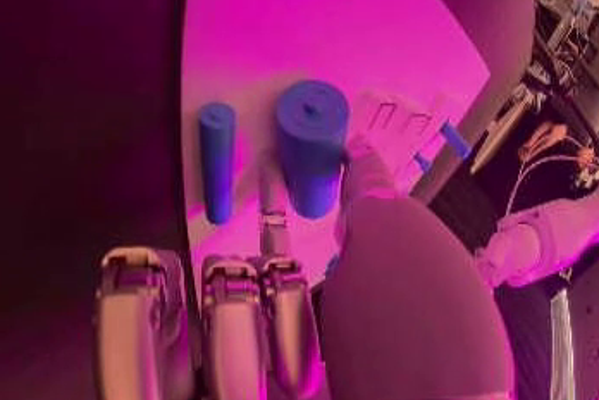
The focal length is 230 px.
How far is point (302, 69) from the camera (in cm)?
9.8
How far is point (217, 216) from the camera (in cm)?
10.5
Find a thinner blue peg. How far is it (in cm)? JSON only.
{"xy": [216, 159], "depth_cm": 8.4}
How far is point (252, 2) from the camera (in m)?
0.064
